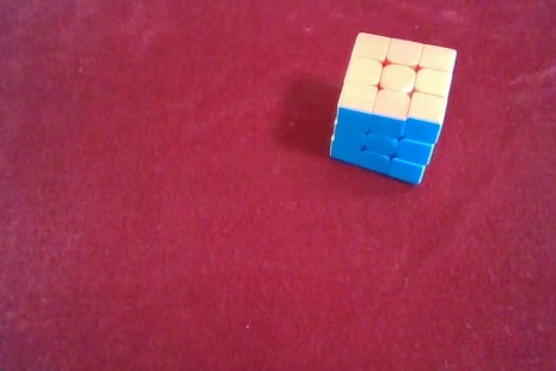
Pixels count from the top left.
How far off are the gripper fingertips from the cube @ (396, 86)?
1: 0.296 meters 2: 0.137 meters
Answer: 1: 0.296 meters
